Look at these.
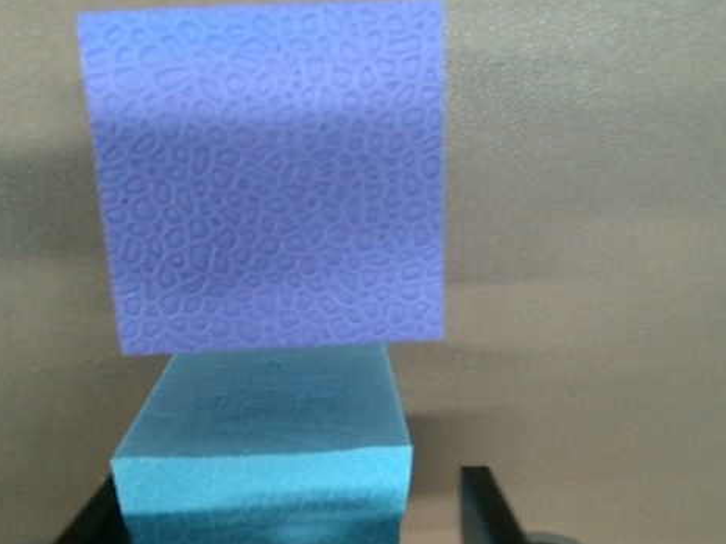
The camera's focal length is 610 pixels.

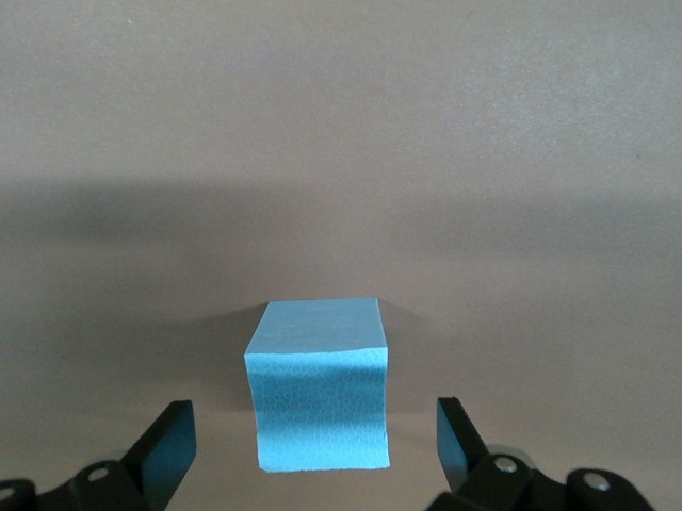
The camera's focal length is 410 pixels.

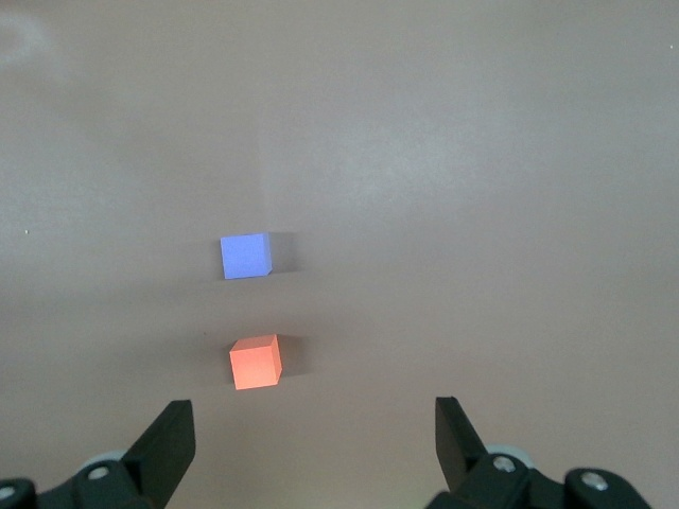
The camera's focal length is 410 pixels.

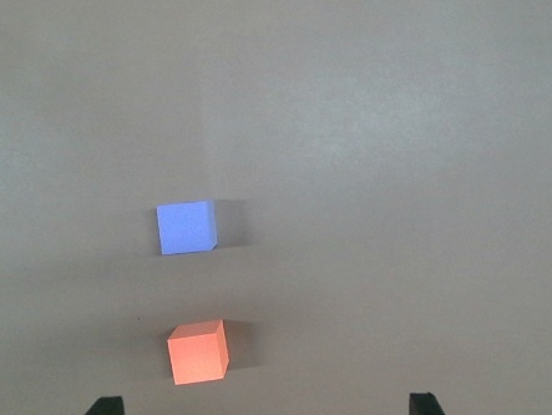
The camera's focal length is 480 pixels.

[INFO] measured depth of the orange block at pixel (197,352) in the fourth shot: 601 mm
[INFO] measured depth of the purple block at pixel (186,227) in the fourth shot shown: 582 mm
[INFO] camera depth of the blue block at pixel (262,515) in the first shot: 114 mm
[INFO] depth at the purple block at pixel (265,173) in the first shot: 95 mm
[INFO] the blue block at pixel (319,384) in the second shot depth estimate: 165 mm
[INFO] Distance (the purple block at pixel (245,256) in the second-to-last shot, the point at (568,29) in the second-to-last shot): 582 mm
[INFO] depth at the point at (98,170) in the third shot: 622 mm
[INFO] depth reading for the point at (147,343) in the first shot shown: 102 mm
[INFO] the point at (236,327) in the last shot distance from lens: 658 mm
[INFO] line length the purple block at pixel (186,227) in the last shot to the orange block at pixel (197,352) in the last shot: 158 mm
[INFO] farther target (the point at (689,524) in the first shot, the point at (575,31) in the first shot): The point at (689,524) in the first shot
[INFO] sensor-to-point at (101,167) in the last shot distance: 646 mm
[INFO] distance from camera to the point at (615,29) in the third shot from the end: 189 mm
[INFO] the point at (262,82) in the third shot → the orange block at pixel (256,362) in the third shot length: 415 mm
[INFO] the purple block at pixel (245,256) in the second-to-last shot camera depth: 577 mm
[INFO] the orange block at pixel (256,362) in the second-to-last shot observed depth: 602 mm
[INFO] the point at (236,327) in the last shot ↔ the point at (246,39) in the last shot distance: 380 mm
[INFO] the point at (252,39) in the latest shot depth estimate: 625 mm
